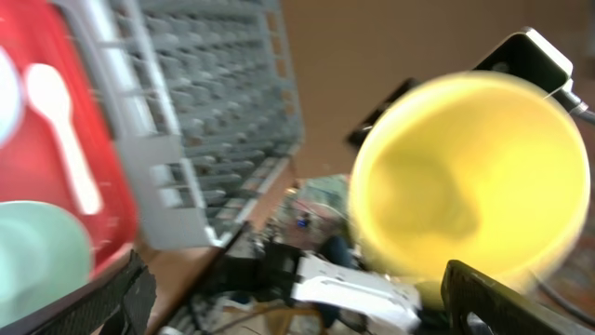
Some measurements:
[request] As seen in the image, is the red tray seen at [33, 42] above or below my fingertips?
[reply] above
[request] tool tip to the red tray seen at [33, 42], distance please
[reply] 362 mm
